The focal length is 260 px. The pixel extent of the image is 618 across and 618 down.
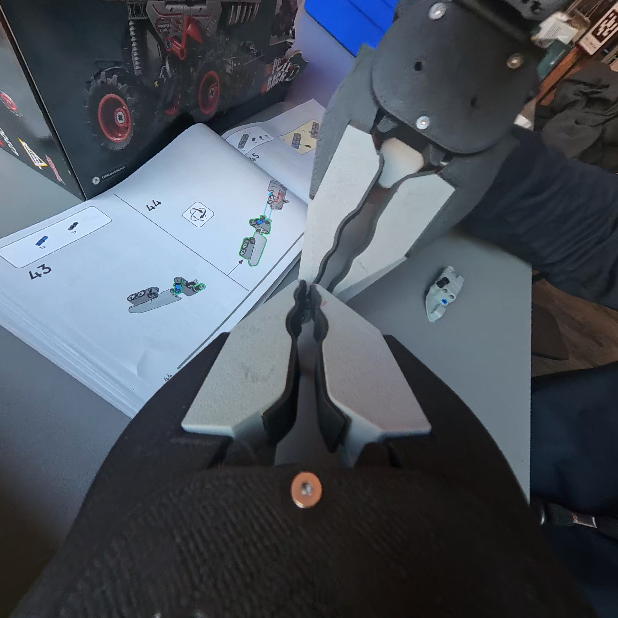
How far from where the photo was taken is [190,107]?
7.69 inches

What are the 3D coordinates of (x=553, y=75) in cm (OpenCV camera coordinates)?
(216.6, -207.5, 230.0)

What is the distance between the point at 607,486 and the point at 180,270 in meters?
0.385

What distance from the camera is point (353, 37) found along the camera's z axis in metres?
0.454

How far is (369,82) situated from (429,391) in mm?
143

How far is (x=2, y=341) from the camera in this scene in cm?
12.3

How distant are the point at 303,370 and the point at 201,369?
9.6 centimetres

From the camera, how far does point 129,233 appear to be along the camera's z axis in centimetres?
16.5

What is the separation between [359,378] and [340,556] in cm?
4.2

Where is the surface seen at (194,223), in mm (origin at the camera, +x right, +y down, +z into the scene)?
(-79, -59, 178)

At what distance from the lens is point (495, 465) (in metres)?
0.057

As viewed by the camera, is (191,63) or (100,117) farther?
(191,63)

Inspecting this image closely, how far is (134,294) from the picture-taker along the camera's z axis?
0.491 feet

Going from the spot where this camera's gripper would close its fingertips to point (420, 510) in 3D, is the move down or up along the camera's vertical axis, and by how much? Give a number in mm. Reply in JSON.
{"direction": "down", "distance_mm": 52}

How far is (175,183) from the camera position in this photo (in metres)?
0.184

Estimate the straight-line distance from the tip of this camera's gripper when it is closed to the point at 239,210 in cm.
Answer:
8.2

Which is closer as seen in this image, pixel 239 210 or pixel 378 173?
pixel 378 173

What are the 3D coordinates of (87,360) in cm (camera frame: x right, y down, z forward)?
(-11.1, 2.6, 12.9)

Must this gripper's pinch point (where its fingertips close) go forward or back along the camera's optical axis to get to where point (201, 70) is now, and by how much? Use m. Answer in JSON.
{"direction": "forward", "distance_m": 0.032}

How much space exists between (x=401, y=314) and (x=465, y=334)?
70mm

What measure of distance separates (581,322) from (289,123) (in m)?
2.270

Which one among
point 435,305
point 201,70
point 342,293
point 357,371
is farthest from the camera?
point 435,305

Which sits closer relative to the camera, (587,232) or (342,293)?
(342,293)

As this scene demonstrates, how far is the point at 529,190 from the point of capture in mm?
253

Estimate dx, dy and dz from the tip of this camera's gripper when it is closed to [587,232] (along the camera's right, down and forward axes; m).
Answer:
(0.301, -0.068, 0.128)

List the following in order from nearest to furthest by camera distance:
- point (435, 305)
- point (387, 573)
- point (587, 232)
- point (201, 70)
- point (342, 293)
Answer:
point (387, 573) → point (342, 293) → point (201, 70) → point (435, 305) → point (587, 232)

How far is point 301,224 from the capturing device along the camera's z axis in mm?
193
